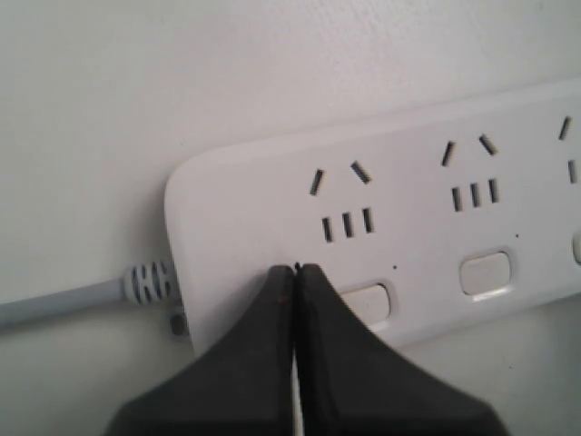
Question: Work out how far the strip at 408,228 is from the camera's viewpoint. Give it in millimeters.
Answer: Estimated at 134mm.

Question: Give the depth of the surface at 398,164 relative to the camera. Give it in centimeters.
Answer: Roughly 13.2cm from the viewpoint.

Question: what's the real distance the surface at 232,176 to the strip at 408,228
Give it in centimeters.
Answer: That's roughly 5.5cm.

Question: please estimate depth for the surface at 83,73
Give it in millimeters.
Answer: The surface at 83,73 sits about 133mm away.

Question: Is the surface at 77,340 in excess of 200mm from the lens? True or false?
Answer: False

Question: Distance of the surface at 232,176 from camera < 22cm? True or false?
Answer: True

